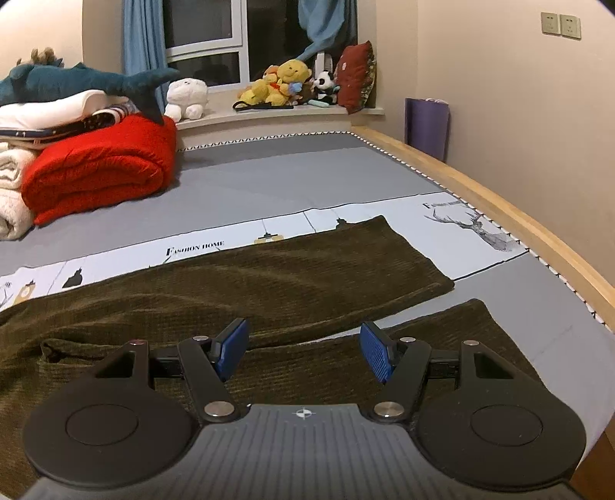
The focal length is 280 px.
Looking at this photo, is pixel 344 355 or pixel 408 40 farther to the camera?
pixel 408 40

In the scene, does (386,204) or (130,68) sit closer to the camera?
(386,204)

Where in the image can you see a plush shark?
(77,81)

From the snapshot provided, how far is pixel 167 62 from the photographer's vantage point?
1.565 meters

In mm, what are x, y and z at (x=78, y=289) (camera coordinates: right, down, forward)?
(-434, 59, 434)

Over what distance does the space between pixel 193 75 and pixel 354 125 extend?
4.288ft

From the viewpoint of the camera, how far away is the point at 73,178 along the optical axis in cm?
65.3

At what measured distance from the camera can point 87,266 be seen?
514 mm

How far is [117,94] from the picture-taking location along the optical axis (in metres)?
0.754

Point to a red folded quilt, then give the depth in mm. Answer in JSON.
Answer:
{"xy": [103, 165], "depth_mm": 669}

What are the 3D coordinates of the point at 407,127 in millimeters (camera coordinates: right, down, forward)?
(470, -592, 1155)

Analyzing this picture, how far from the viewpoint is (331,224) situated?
24.00 inches

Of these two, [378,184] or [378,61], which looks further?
[378,61]

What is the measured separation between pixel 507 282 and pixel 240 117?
4.067ft

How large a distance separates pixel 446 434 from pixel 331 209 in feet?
2.089

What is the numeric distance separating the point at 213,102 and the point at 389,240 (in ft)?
5.006

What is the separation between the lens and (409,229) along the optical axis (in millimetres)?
583

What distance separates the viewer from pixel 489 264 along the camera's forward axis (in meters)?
0.473

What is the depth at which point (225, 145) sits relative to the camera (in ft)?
4.008

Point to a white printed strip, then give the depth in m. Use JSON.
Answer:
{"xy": [191, 246], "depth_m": 0.560}
